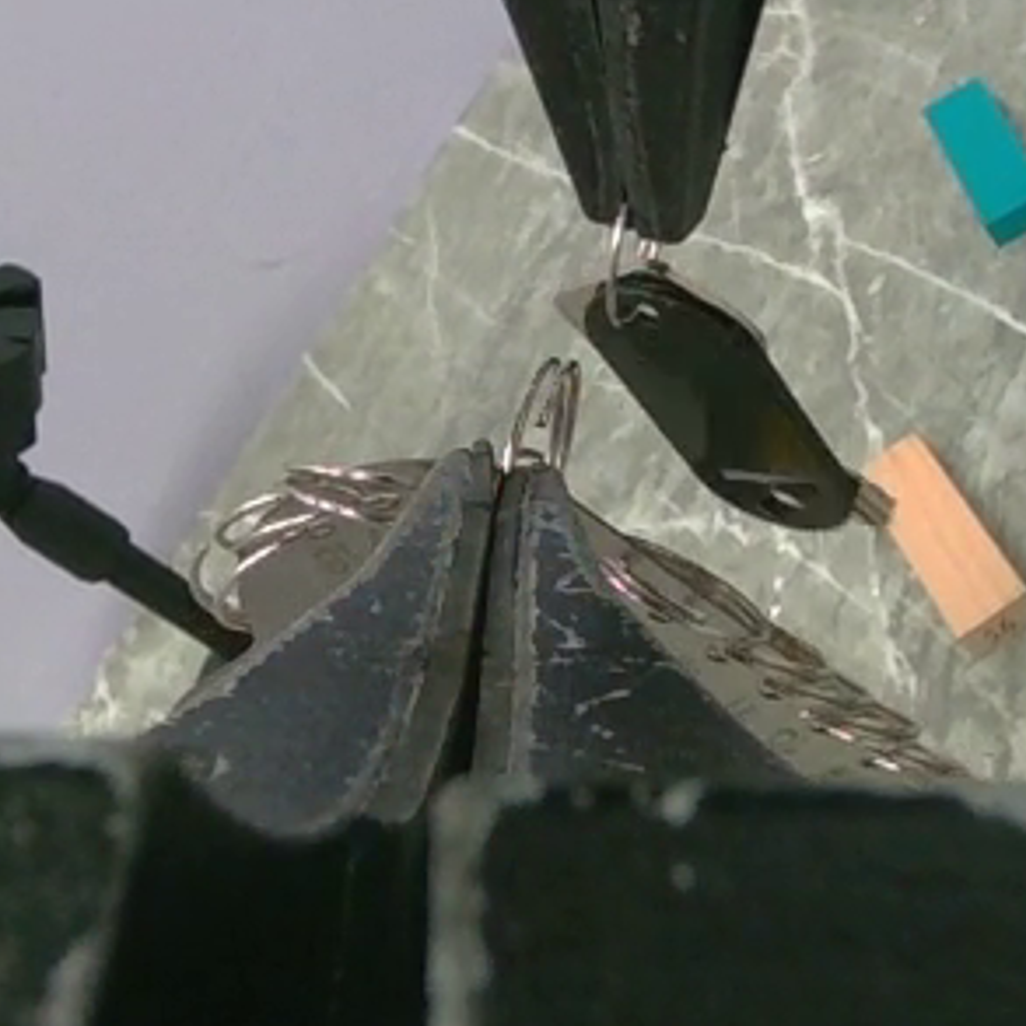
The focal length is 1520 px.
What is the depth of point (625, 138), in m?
0.145
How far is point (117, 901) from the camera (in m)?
0.035
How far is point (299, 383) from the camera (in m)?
0.755
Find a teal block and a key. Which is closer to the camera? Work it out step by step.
Teal block: pixel (1013, 194), depth ~ 52.8 cm
Key: pixel (681, 351), depth ~ 17.3 cm
Comparison: 17.3 < 52.8
Closer: key
